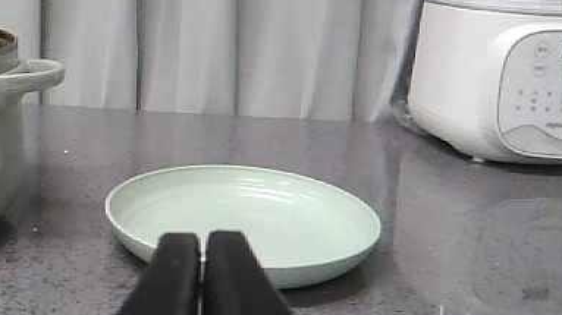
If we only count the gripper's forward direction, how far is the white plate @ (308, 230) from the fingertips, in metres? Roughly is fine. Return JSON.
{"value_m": 0.37}
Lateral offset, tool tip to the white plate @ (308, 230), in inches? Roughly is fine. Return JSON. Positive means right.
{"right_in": 3}
